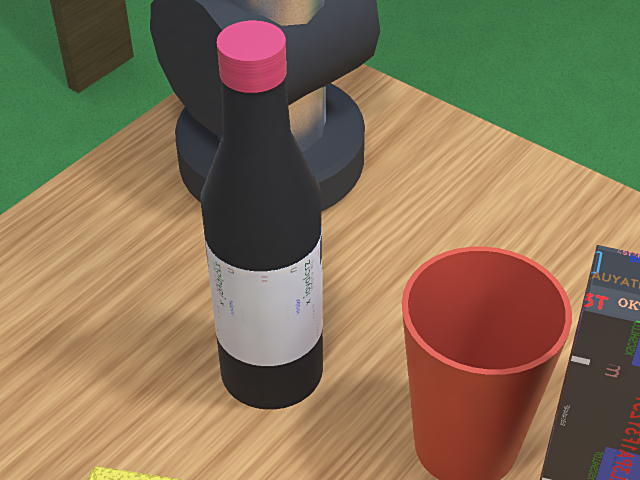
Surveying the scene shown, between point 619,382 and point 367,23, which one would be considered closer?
point 619,382

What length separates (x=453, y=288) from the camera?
569mm

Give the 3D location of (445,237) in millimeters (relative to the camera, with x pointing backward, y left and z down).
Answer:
(-723, -82, -2)

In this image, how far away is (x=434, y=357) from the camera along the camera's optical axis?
50.9cm

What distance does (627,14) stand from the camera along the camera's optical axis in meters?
2.526

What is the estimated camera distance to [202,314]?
678 millimetres

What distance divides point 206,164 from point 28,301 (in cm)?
14.2

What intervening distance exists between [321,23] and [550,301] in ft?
0.745

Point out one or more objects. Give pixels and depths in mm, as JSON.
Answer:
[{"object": "bottle", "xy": [263, 230], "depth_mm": 528}]

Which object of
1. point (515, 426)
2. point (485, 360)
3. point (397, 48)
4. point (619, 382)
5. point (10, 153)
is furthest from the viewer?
point (397, 48)

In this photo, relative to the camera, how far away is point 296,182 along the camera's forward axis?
0.526 meters

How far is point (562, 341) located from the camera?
1.688ft

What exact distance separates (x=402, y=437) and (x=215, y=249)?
0.157 m

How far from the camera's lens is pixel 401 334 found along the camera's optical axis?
66.6cm

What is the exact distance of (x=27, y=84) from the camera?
7.753ft

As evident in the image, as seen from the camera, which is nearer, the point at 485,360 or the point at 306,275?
the point at 306,275

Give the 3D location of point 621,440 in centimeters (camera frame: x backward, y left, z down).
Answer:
(-48.1, -13.0, 8.7)

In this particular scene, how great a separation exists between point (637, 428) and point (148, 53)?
2089 millimetres
